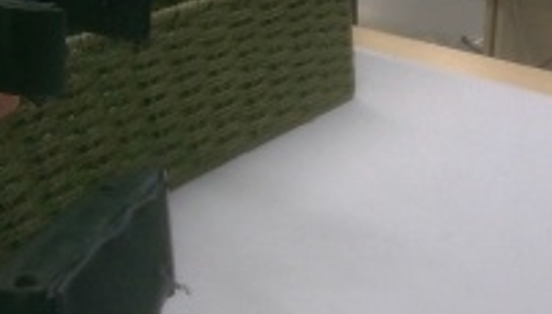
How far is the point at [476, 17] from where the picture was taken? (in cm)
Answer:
It's roughly 194.4 cm from the lens.
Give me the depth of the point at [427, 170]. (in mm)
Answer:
It's about 407 mm away.
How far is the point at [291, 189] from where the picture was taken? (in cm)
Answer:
Around 40.5 cm.
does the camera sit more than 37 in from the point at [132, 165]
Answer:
No
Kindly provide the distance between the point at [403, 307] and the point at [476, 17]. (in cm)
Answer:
Roughly 183.8 cm.
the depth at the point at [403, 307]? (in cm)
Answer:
It's roughly 30.2 cm from the lens.
